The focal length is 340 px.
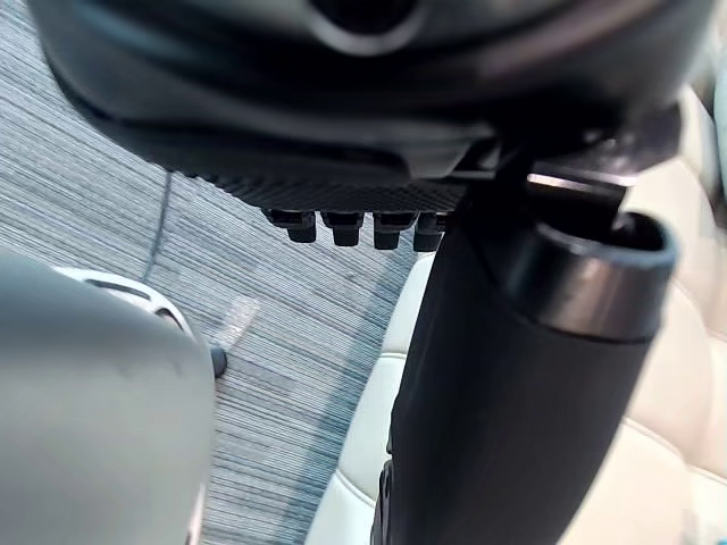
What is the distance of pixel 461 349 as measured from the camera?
0.055 metres

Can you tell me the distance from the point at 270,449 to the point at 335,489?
0.399 ft

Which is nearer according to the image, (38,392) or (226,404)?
(38,392)

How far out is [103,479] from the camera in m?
0.153

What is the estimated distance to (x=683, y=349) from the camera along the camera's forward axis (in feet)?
1.290

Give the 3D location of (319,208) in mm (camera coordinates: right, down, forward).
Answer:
(-13, -19, 77)

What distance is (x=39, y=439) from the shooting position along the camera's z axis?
0.407 ft

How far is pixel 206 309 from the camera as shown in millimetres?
520

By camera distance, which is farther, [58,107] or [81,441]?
[58,107]

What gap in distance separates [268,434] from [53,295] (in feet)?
1.516

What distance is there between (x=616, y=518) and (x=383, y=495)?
0.349 metres

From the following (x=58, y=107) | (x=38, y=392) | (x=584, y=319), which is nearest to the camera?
(x=584, y=319)

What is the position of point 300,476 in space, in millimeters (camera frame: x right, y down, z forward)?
(-128, 308, 562)

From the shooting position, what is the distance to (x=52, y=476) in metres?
0.128

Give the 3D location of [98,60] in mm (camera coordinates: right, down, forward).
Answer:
(-34, -28, 41)

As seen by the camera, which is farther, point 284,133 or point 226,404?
point 226,404

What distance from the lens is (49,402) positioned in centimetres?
13.0

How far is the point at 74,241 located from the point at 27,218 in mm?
57

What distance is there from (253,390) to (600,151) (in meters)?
0.573

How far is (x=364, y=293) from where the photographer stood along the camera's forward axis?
644 mm

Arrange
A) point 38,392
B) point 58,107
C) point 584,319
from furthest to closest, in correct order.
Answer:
point 58,107 → point 38,392 → point 584,319

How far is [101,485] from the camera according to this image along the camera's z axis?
0.152m

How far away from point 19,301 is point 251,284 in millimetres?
426
